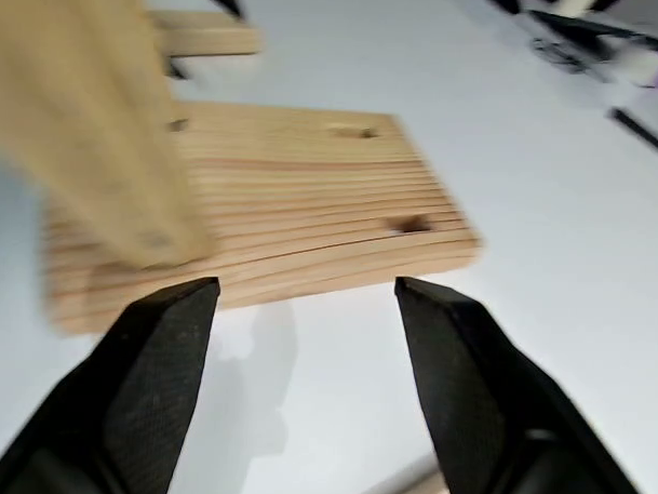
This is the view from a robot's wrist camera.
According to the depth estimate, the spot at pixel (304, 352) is 16 cm from the camera.
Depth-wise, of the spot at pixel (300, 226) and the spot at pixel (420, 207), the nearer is the spot at pixel (300, 226).
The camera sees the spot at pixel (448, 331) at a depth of 7 cm.
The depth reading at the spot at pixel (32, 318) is 13 cm.
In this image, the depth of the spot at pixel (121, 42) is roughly 8 cm.
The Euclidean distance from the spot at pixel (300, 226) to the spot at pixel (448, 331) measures 12 cm.
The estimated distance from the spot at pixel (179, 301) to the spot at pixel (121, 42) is 6 cm.
